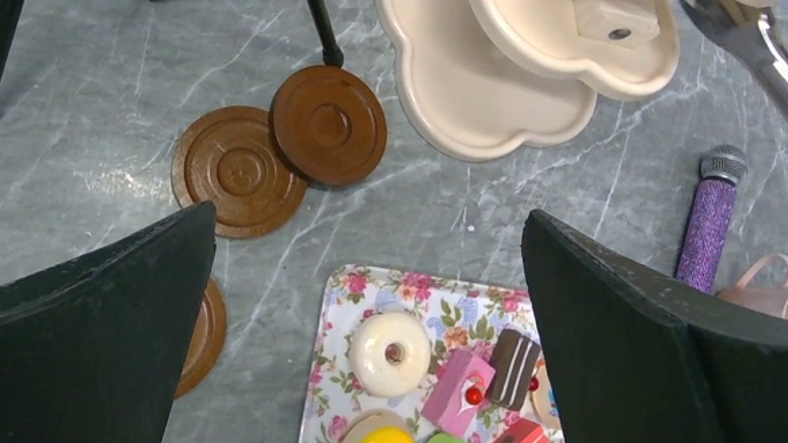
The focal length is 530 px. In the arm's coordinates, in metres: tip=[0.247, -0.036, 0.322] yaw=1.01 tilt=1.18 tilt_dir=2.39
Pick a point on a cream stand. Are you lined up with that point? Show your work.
Cream stand: at (458, 56)
Where the gripper would land if lowered vertically: (219, 262)
Gap right in the picture ≈ 0.218 m
Gap up in the picture ≈ 0.217 m
Picture right, in the arm's axes = (cos(yaw), sin(yaw)) = (cos(1.01), sin(1.01)) = (0.532, 0.847)
Picture up, in the arm's axes = (-sin(yaw), cos(yaw)) = (-0.847, 0.532)
Move = gap right × picture right + gap up × picture up = 0.218 × (0.532, 0.847) + 0.217 × (-0.847, 0.532) = (-0.068, 0.300) m
Goal = tip + move = (0.247, -0.036) + (-0.068, 0.300) = (0.179, 0.264) m
Distance to move = √((-0.068)² + 0.300²) = 0.308 m
Lined up (within 0.02 m)? 0.308 ≥ 0.02, so no
